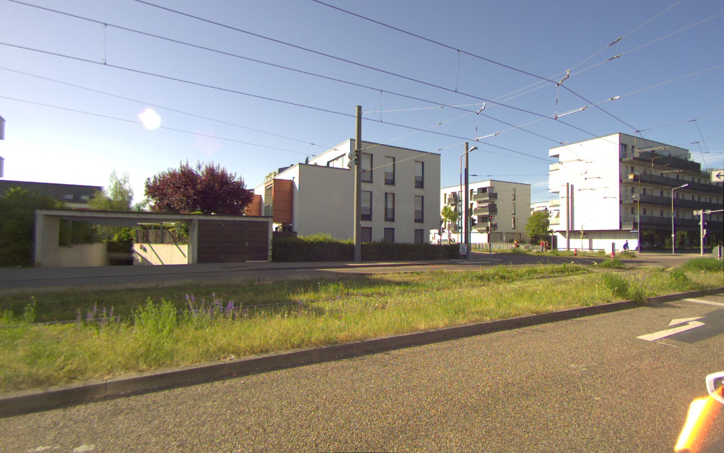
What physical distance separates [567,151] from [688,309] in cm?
5934

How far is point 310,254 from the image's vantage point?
23.1 m

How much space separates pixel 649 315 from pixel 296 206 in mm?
22573

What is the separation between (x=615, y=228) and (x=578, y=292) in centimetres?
5659

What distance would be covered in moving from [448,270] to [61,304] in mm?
12608

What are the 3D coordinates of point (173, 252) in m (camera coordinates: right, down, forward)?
(-13.43, 1.56, 26.08)

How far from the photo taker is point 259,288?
9.98 meters

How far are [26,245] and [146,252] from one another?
11044 mm

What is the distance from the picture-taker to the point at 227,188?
87.9 ft

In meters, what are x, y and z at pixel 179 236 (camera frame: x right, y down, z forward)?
(-12.91, 0.48, 25.93)

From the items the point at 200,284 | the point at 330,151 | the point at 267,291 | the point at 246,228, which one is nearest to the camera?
the point at 267,291

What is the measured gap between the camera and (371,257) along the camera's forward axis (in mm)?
25537

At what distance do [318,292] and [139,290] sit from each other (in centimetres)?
452

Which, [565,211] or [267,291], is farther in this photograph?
[565,211]

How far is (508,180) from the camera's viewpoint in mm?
77831

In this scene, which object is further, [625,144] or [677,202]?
[677,202]

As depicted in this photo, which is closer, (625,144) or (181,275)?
(181,275)

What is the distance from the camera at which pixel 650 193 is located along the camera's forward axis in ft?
188

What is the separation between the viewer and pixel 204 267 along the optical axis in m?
17.4

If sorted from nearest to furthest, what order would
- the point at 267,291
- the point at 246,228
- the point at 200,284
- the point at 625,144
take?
the point at 267,291, the point at 200,284, the point at 246,228, the point at 625,144

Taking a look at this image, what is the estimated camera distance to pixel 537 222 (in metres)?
65.8

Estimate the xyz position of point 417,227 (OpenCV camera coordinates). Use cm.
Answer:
(465, -17, 3292)

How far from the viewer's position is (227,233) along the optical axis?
823 inches
